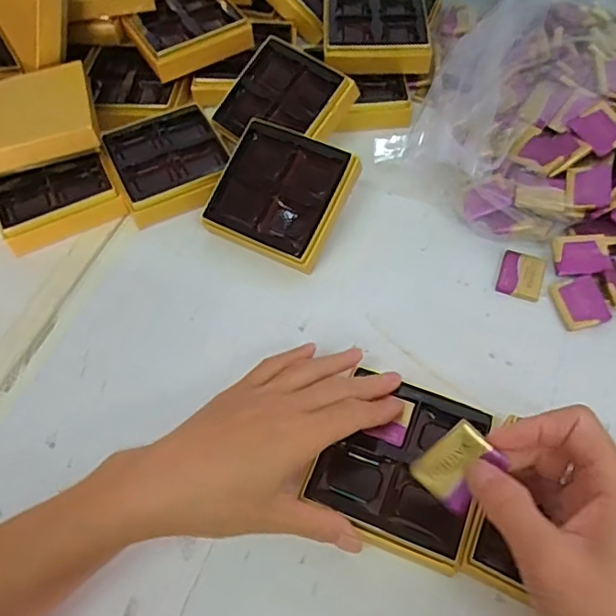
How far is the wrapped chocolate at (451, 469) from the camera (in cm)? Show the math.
Opposite edges: (486, 439), (431, 494)
Actual span ≈ 3.9 cm
Span in the image = √((486 − 431)² + (494 − 439)²) = 78 px
Focal length ≈ 570 px
Distance = focal length × actual span / span in the image = 570 × 3.9 / 78 = 28.5 cm
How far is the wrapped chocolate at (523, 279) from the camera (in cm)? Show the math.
Opposite edges: (499, 269), (543, 280)
Actual span ≈ 3.5 cm
Span in the image = √((543 − 499)² + (280 − 269)²) = 45 px
Distance = focal length × actual span / span in the image = 570 × 3.5 / 45 = 44.3 cm
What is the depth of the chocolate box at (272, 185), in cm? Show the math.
Opposite edges: (309, 137), (254, 250)
Actual span ≈ 9.9 cm
Span in the image = √((309 − 254)² + (250 − 137)²) = 126 px
Distance = focal length × actual span / span in the image = 570 × 9.9 / 126 = 44.8 cm
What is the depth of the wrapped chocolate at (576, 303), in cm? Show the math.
Opposite edges: (566, 279), (590, 327)
Actual span ≈ 4.0 cm
Span in the image = √((590 − 566)² + (327 − 279)²) = 54 px
Distance = focal length × actual span / span in the image = 570 × 4.0 / 54 = 42.2 cm
